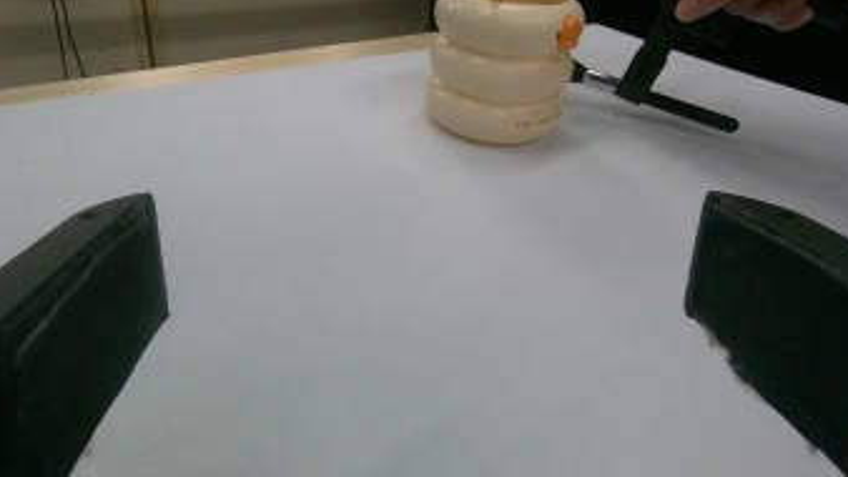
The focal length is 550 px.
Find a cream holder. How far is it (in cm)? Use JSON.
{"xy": [503, 43], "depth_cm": 34.9}
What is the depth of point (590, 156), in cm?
38.8
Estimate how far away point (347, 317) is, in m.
0.240
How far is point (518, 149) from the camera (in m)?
0.390
